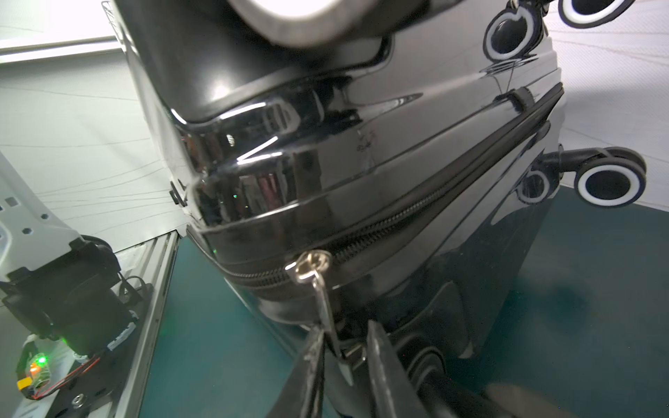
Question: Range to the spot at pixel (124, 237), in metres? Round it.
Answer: Approximately 0.57 m.

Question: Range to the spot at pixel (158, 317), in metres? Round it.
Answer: Approximately 0.37 m.

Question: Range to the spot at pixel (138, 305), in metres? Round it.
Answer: Approximately 0.38 m.

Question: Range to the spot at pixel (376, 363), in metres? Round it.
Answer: Approximately 0.08 m.

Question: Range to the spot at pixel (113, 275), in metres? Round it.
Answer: Approximately 0.31 m.

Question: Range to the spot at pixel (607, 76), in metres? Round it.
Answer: Approximately 0.36 m.

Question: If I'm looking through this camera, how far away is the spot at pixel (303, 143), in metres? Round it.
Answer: The depth is 0.08 m.

